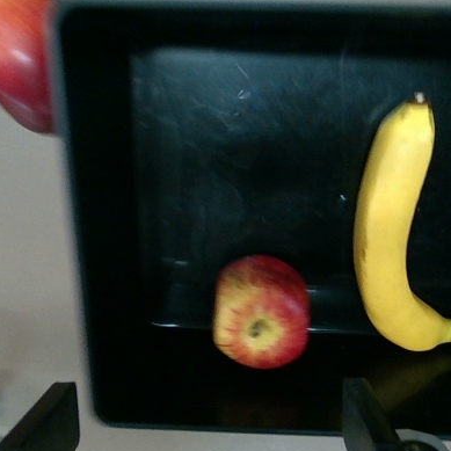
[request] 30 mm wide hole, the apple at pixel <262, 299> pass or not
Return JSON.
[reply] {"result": false}
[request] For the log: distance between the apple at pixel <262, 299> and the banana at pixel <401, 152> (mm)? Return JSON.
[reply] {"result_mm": 127}
